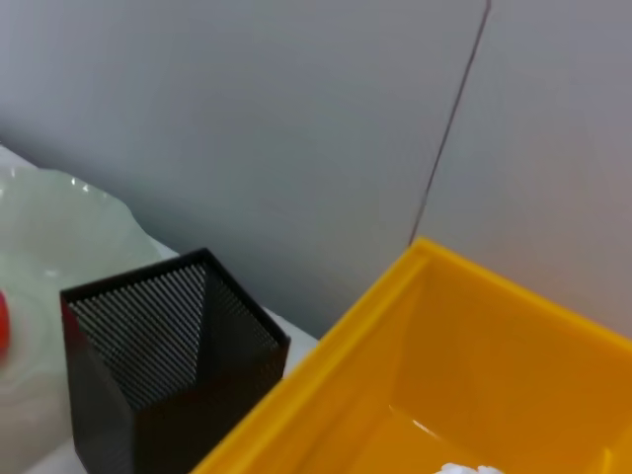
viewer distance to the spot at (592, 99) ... 0.286 m
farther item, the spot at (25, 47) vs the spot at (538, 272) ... the spot at (25, 47)
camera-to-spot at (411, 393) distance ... 0.354 m
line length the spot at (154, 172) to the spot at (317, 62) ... 0.185 m
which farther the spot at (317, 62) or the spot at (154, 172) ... the spot at (154, 172)
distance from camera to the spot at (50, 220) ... 0.409 m
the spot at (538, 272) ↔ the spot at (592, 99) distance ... 0.099 m
